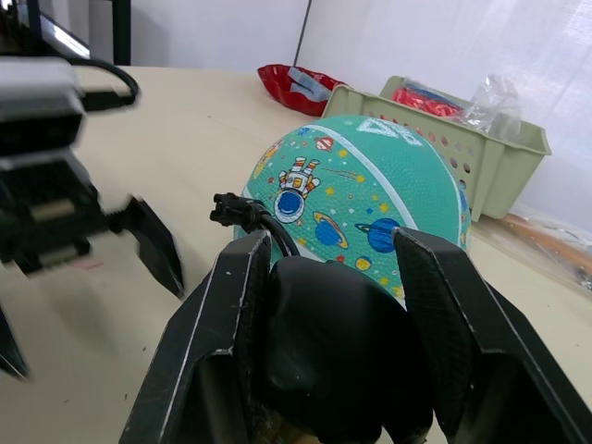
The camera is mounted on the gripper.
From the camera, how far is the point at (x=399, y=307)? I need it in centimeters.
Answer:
8.3 centimeters
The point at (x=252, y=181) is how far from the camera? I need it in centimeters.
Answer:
23.6 centimeters
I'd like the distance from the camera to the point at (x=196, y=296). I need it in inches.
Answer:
2.6 inches
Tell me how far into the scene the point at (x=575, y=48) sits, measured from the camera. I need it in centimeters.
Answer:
59.1 centimeters
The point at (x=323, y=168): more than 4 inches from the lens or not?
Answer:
yes
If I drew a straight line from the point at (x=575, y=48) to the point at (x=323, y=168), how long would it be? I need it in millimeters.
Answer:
645 millimeters
